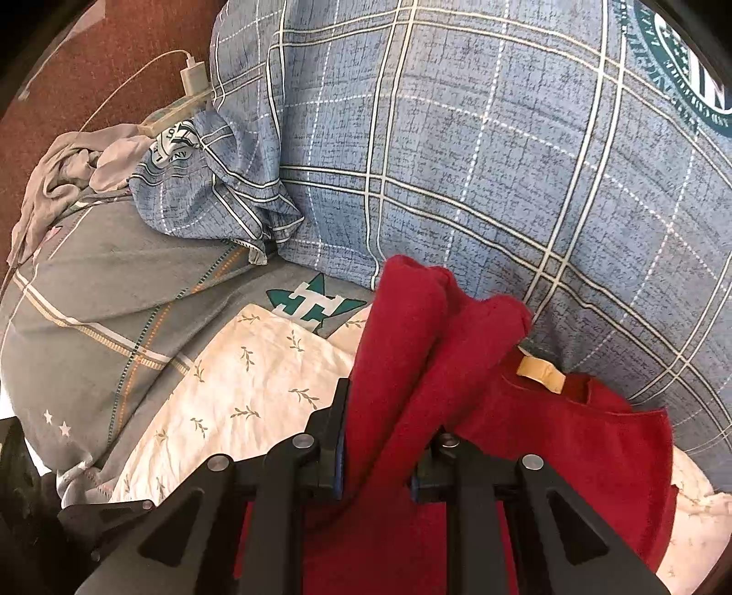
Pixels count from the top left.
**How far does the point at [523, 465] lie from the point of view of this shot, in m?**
0.062 m

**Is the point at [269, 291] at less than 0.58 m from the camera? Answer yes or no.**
yes

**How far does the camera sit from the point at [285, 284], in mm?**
304 mm

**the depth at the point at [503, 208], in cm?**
16.8 cm

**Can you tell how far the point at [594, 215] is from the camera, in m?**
0.132 m

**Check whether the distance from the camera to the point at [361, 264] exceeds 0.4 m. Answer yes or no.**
no

